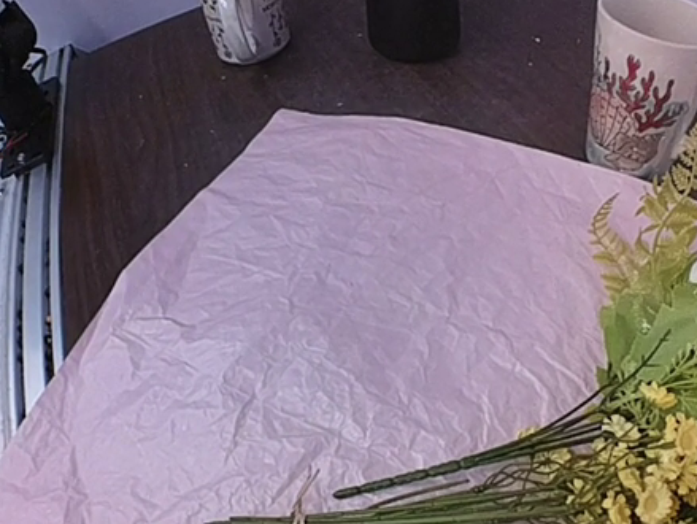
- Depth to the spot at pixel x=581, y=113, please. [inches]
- approx. 17.7in
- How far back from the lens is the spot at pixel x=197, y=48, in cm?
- approx. 62.1cm
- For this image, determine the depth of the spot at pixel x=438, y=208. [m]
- approx. 0.391m
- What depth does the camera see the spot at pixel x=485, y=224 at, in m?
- approx. 0.378m
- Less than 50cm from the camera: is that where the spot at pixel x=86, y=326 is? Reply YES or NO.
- YES
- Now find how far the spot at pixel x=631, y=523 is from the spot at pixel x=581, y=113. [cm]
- approx. 36.1cm
